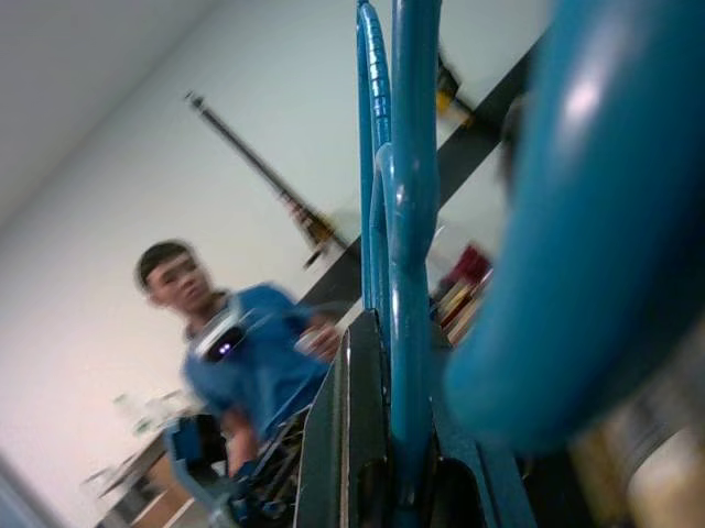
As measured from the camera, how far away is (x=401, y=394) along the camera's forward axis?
0.067 m

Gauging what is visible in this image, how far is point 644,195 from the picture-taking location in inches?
1.82

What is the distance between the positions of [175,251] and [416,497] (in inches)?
55.48

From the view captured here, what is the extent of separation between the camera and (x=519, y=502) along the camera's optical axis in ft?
0.202

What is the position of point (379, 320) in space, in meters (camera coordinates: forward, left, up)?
(0.095, -0.006, -0.013)

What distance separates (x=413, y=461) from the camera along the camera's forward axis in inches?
2.62

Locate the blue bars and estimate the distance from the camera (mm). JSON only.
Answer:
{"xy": [413, 221], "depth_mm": 63}

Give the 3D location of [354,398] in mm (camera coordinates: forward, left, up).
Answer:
(73, 0, -23)

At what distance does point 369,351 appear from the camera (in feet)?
0.272

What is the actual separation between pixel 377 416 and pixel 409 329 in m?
0.016

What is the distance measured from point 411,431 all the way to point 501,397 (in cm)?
1.5

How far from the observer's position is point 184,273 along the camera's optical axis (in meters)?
1.334

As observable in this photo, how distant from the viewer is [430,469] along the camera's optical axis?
0.217ft

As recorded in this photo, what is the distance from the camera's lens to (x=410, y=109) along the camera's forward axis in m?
0.059

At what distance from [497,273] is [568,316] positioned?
1.1 centimetres
